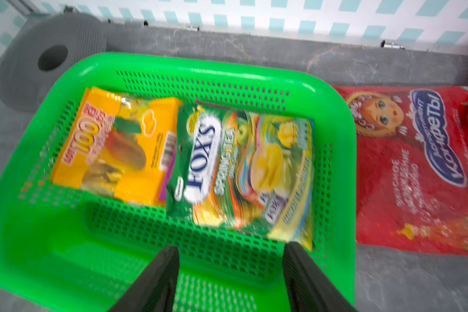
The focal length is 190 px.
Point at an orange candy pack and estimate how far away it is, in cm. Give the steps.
Location: (114, 160)
Edge pixels: (106, 196), (125, 95)
Span in pixels = sqrt((125 - 106)**2 + (196 - 95)**2) = 103 px
Actual span ~ 13.8 cm
Distance from the camera = focal length * actual span / span in pixels = 190 * 13.8 / 103 = 25.5 cm
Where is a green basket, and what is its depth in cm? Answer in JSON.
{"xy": [67, 245], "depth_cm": 24.5}
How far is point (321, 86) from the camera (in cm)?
21.1
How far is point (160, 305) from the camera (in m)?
0.070
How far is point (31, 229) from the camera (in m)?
0.229
